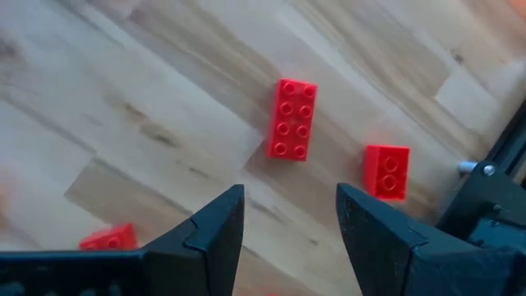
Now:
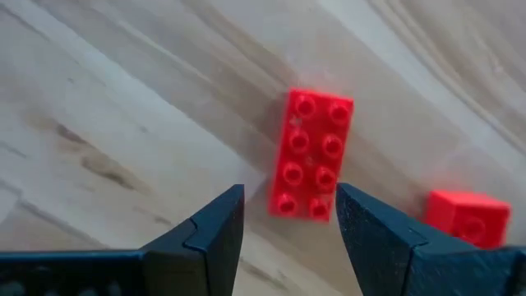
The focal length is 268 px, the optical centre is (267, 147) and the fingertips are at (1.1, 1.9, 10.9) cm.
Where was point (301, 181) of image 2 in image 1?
[288, 132]
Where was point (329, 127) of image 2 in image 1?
[304, 100]
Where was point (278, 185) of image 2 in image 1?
[274, 136]
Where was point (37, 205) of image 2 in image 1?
[105, 161]
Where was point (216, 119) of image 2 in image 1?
[233, 101]
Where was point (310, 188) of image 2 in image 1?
[293, 137]
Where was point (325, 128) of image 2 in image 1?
[301, 100]
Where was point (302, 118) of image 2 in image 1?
[288, 94]
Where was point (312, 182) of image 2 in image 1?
[295, 133]
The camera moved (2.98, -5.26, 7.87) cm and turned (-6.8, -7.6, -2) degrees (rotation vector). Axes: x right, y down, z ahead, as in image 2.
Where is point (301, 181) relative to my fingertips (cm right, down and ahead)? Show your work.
Match in image 1: (288, 132)
Lens distortion: small
Corrected for the turn = (288, 132) rotated by (6.8, 7.6, 2) degrees = (326, 100)
Shift in y = 100 - 181 = -81 px
Pixels from centre = 100 - 147 = -47 px
Depth = (focal length × move down - pixels from centre × move ahead) / shift = (268 × (-5.26) - (-47) × 7.87) / (-81) = (-1409.68 - (-369.89)) / (-81) = -1039.79 / (-81) = 12.8 cm
Right of the camera = (x - centre x) × depth / focal length = (301 - 267) × 12.8 / 268 = 1.6 cm
Down from the camera = (y - centre y) × depth / focal length = (181 - 147) × 12.8 / 268 = 1.6 cm
Offset = (right, down, depth) - fingertips = (1.6, 1.6, 12.8) - (1.1, 1.9, 10.9) = (0.5, -0.3, 1.9) cm
Would the fingertips close on that exact spot? no
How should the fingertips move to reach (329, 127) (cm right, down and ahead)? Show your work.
Match in image 1: (304, 100)
Lens distortion: small
Corrected for the turn = (304, 100) rotated by (6.8, 7.6, 2) degrees = (345, 67)
Shift in y = 67 - 127 = -60 px
Pixels from centre = 67 - 147 = -80 px
Depth = (focal length × move down - pixels from centre × move ahead) / shift = (268 × (-5.26) - (-80) × 7.87) / (-60) = (-1409.68 - (-629.6)) / (-60) = -780.08 / (-60) = 13.0 cm
Right of the camera = (x - centre x) × depth / focal length = (329 - 267) × 13.0 / 268 = 3.0 cm
Down from the camera = (y - centre y) × depth / focal length = (127 - 147) × 13.0 / 268 = -1.0 cm
Offset = (right, down, depth) - fingertips = (3.0, -1.0, 13.0) - (1.1, 1.9, 10.9) = (1.9, -2.9, 2.1) cm
Would the fingertips close on that exact spot? no
